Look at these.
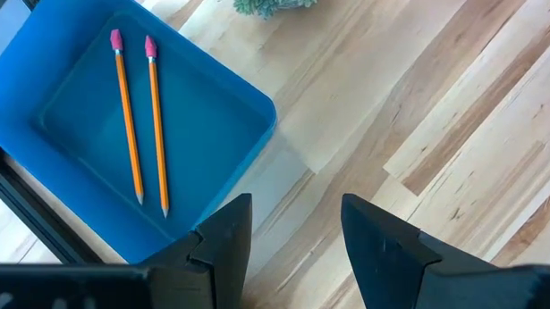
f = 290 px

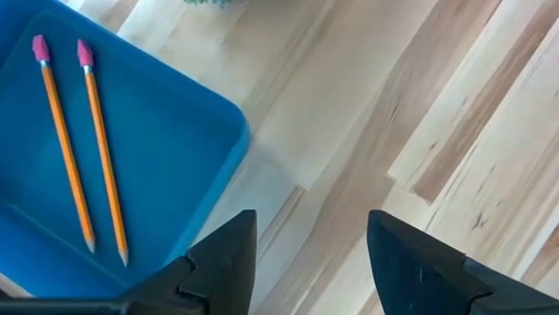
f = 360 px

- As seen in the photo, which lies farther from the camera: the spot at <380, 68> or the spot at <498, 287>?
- the spot at <380, 68>
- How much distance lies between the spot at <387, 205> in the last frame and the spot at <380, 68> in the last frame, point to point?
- 11.4 cm
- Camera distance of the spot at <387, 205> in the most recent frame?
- 29.4 cm
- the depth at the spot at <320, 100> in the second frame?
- 30.6 cm
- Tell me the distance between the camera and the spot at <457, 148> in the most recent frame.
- 29.1 cm
